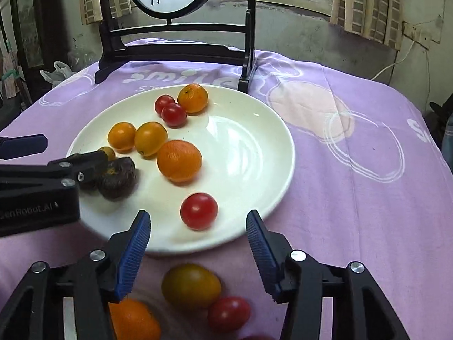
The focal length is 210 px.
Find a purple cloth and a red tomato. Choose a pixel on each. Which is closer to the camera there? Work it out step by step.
Purple cloth: pixel (373, 194), depth ~ 18.3 cm
Red tomato: pixel (162, 100), depth ~ 28.6 cm
Depths: 18.3 < 28.6
Closer: purple cloth
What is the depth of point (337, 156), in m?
0.230
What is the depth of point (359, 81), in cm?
36.4
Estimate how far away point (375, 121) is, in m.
0.267
